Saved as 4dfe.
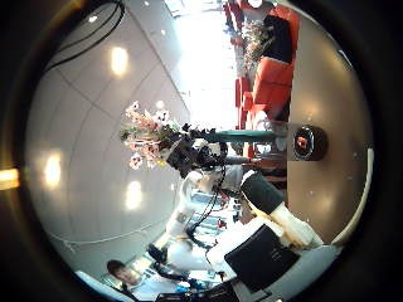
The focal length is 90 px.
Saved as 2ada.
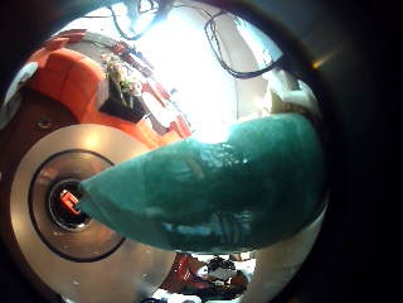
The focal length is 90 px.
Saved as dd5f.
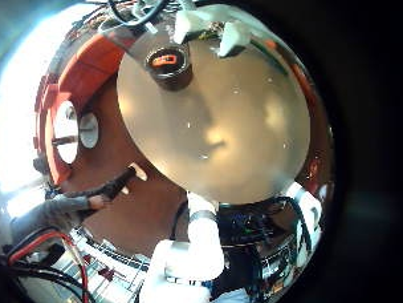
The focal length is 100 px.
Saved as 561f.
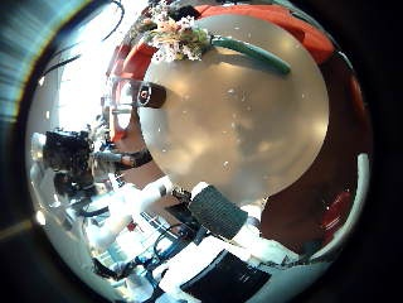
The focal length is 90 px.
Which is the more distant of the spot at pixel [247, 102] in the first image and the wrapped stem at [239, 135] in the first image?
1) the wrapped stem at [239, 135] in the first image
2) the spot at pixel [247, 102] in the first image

2

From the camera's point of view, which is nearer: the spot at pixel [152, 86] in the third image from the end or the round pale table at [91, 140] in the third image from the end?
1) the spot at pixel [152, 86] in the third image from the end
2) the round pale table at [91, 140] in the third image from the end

2

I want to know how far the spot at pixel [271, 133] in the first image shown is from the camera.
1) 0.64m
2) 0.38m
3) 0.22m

3

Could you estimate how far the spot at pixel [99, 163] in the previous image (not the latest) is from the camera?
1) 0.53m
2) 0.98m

2

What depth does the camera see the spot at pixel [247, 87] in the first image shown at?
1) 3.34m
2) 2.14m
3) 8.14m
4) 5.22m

1

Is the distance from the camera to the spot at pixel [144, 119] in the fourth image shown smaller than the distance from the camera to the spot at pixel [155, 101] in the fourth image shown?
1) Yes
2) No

2

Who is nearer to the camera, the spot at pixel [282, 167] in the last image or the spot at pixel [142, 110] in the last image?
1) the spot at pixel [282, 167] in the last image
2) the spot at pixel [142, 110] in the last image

1

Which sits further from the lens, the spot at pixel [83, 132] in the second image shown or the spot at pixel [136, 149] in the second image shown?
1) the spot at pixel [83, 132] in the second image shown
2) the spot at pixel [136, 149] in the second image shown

2

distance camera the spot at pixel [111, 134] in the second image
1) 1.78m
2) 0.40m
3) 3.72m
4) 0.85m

2

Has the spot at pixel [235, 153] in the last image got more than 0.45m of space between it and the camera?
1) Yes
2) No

2

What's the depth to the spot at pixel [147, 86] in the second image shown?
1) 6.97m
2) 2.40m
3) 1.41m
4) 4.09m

2

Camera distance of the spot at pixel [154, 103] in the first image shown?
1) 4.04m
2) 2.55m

2

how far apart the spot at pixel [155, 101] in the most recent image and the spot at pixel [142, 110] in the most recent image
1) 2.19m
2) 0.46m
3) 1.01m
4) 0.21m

4

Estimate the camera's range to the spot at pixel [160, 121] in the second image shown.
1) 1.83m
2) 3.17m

1

